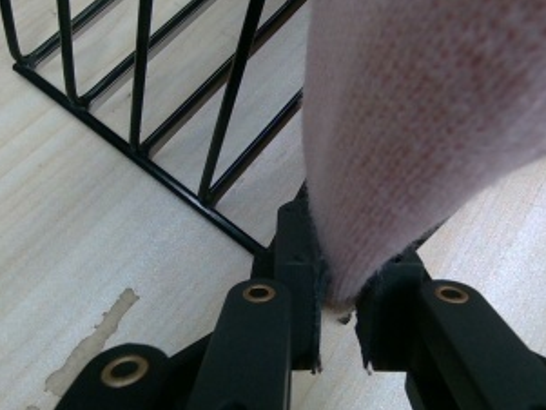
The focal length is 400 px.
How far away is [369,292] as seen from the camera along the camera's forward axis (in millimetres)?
80

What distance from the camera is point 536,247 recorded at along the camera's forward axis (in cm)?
14.8

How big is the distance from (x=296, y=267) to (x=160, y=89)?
0.382 feet

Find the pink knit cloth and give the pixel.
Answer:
(474, 106)

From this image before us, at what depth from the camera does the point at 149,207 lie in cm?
15.0

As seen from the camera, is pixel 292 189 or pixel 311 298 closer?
pixel 311 298

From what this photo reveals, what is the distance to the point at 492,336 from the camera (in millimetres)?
58

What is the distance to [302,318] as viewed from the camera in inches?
3.21

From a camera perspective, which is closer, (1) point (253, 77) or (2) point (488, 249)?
(2) point (488, 249)

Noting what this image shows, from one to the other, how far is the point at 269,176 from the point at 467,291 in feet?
0.311

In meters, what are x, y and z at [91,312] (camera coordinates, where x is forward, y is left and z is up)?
(0.138, 0.062, -0.037)

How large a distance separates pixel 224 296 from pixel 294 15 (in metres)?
0.127

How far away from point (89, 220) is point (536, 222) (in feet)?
0.565

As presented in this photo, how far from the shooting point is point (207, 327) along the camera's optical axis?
0.450 feet

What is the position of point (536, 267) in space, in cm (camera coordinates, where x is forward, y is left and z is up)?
(14.5, -10.2, -2.4)

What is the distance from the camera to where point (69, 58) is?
5.64 inches

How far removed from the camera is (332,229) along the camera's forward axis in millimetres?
78

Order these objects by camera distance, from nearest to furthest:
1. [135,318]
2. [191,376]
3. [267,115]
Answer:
[191,376]
[135,318]
[267,115]
